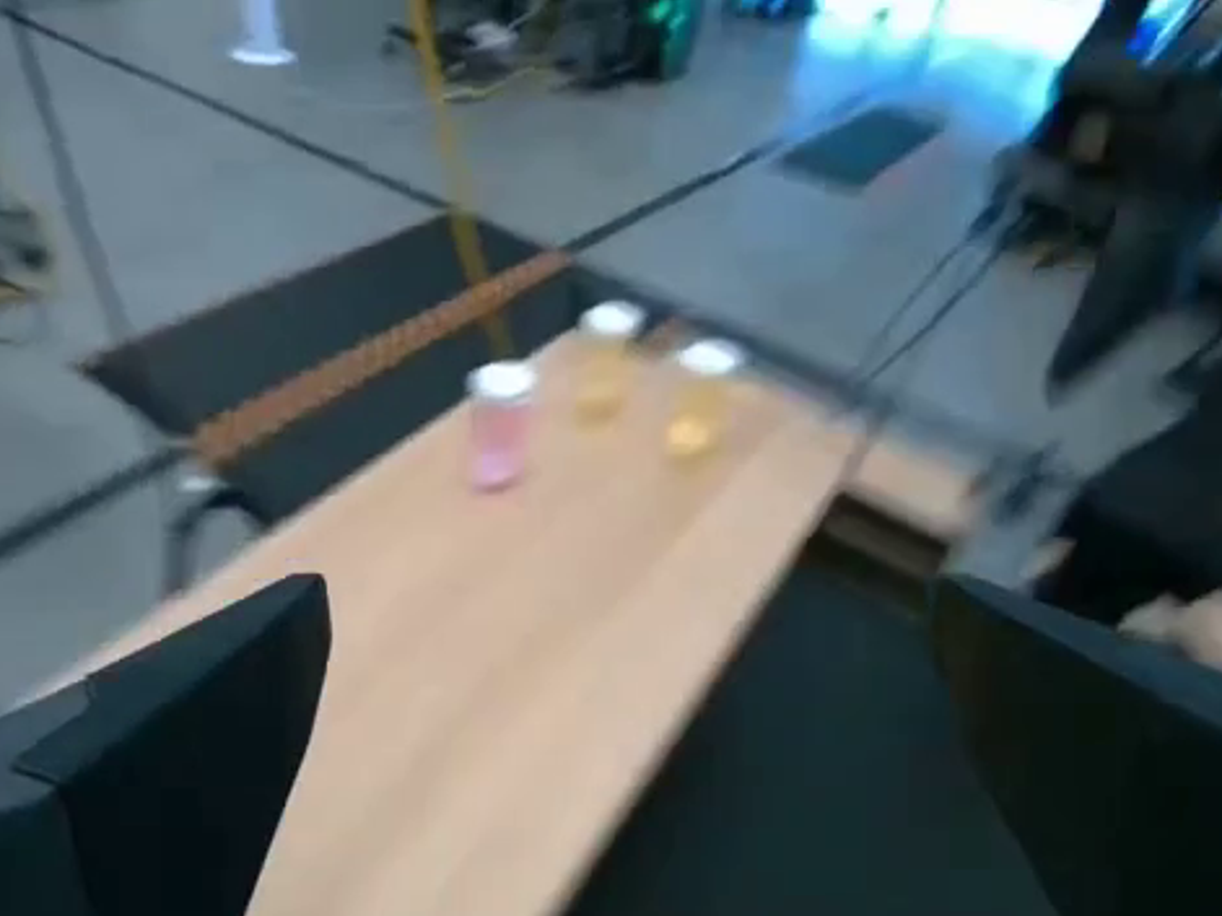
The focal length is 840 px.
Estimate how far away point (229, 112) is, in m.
3.570
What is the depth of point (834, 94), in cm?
466.0
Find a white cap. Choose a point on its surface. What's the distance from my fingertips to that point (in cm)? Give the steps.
Where the fingertips would meet: at (618, 619), depth ≈ 11.0 cm
White cap: at (502, 382), depth ≈ 38.9 cm
Ahead = object depth - fingertip depth = 38.9 - 11.0 = 27.9 cm
Right of the fingertips ≈ -2.8 cm
Down from the fingertips ≈ -6.0 cm
Straight-line distance = √(ahead² + right² + down²) = √(27.9² + (-2.8)² + (-6.0)²) = 28.7 cm
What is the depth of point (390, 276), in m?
2.647
